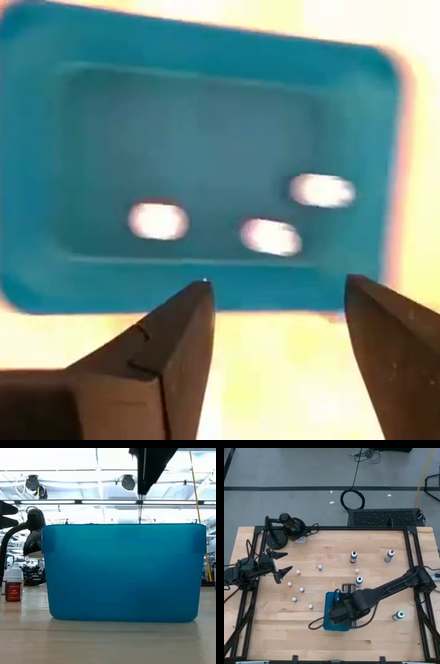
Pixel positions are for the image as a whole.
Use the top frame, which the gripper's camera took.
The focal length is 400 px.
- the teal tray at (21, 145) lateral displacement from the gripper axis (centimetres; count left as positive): 12.9
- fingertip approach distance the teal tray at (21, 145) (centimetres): 11.5
